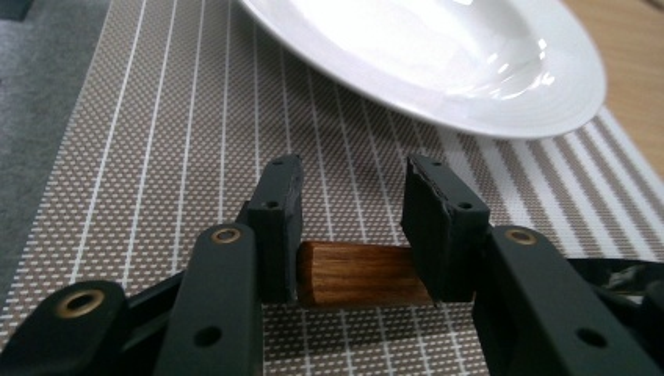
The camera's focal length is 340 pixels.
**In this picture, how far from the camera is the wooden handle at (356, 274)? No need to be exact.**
Maybe 9 cm.

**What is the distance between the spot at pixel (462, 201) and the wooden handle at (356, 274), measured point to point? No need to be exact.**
Looks like 3 cm.

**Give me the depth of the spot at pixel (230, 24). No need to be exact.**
The spot at pixel (230, 24) sits about 17 cm away.

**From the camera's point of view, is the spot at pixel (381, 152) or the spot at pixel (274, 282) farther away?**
The spot at pixel (381, 152) is further.

